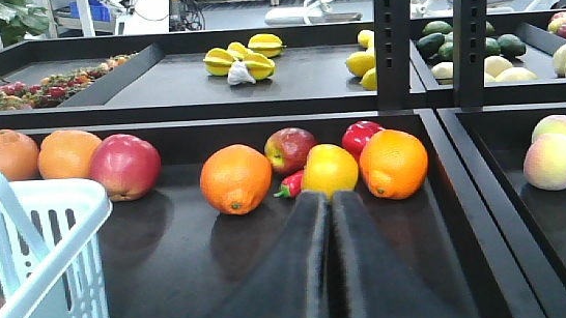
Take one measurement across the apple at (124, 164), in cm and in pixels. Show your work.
Real span: about 9.5 cm
Edges: (102, 140), (148, 191)
Apparent span = sqrt((148 - 102)^2 + (191 - 140)^2) = 69 px
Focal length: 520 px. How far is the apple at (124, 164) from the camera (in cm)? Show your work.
Depth = focal length * real span / apparent span = 520 * 9.5 / 69 = 71.6 cm
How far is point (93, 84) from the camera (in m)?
1.179
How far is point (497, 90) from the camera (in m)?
0.907
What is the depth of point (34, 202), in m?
0.468
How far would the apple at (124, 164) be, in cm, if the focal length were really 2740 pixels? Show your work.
Depth = focal length * real span / apparent span = 2740 * 9.5 / 69 = 377.2 cm
